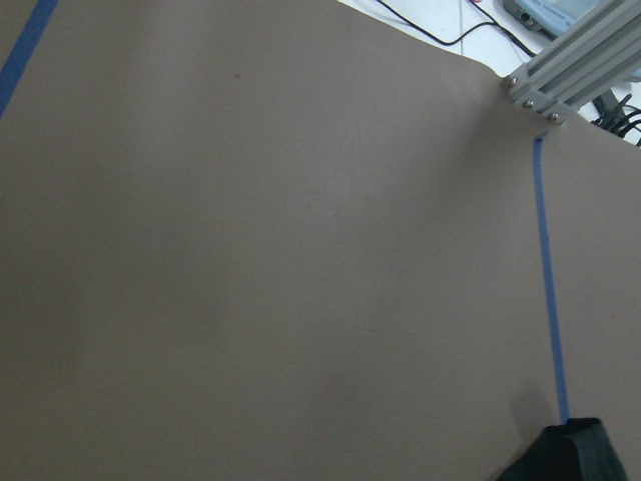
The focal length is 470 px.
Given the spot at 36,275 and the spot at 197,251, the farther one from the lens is the spot at 197,251.
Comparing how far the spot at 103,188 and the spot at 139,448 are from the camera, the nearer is the spot at 139,448.
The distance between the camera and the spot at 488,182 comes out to 15.3 in.
